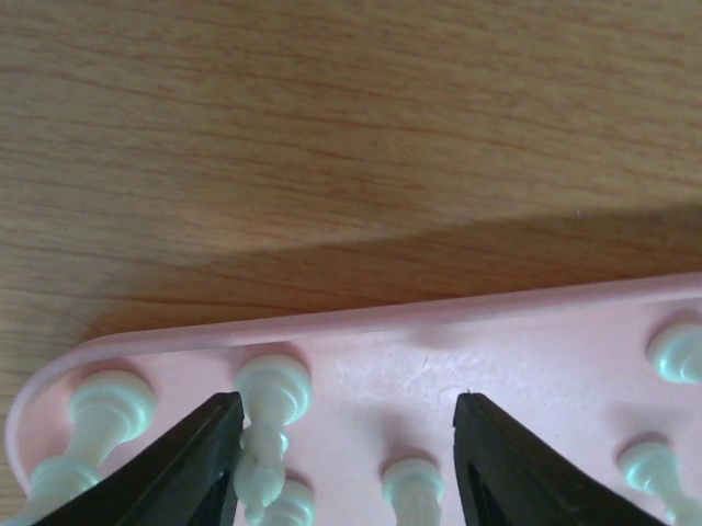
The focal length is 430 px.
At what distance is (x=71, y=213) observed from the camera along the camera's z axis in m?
0.092

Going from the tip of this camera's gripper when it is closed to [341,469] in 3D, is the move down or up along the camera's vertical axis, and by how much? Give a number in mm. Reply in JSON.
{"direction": "down", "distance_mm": 25}

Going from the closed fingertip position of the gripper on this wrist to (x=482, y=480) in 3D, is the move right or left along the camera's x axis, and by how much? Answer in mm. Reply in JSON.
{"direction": "right", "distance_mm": 24}

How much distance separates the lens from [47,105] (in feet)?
0.273

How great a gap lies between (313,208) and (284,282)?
19mm

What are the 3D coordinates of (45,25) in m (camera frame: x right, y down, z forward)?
(-0.055, -0.044, 0.078)

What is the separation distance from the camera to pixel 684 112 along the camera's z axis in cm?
8.8

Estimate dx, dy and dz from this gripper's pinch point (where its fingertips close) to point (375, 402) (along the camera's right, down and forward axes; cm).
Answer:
(0.7, 0.2, 1.8)

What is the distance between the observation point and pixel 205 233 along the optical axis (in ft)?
0.313

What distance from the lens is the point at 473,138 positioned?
0.089 metres

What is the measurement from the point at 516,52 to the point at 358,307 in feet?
0.208

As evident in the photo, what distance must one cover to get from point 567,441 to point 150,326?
118 millimetres

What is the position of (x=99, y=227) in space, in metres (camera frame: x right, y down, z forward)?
(-0.055, -0.008, 0.094)

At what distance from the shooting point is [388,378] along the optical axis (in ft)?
0.362

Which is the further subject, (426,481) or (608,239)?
(426,481)

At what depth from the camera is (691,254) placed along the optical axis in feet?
0.332

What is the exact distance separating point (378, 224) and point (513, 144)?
0.033 meters

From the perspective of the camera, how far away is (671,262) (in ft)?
0.334

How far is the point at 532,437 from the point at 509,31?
7.4 cm

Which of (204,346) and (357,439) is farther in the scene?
(357,439)

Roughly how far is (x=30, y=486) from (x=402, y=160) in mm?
119

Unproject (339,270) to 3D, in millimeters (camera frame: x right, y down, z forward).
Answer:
(-2, 1, 100)

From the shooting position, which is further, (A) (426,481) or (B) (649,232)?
(A) (426,481)

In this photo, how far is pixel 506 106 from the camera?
0.283 ft

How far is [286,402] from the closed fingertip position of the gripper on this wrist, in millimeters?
17
